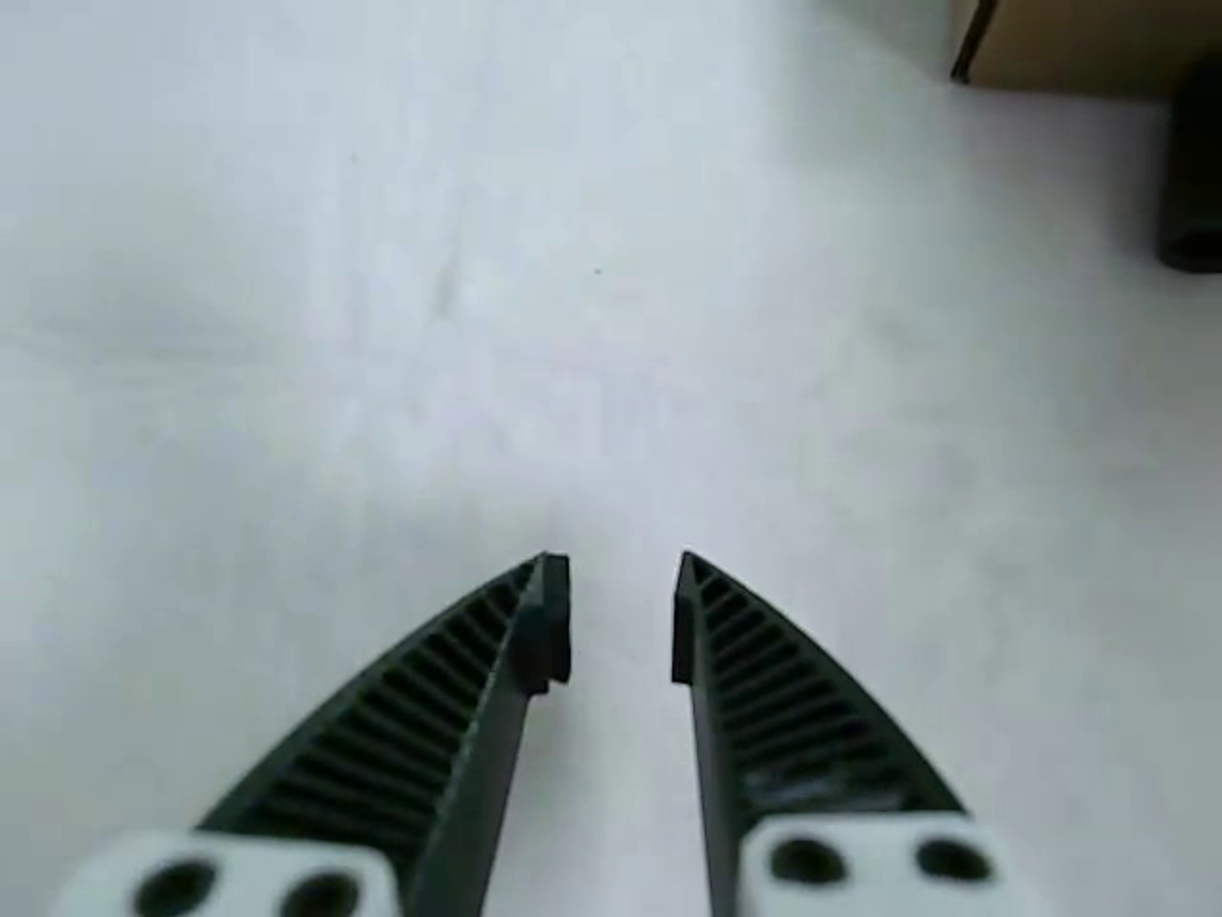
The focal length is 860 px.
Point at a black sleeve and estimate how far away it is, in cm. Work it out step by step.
Position in the image: (1192, 191)
Endpoints: (1189, 67), (1189, 272)
Apparent span = 272 - 67 = 205 px
Actual span: about 3.9 cm
Distance = focal length * actual span / apparent span = 860 * 3.9 / 205 = 16.4 cm
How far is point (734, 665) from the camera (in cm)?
10.6
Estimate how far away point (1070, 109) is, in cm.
17.9
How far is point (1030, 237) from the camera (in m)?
0.172
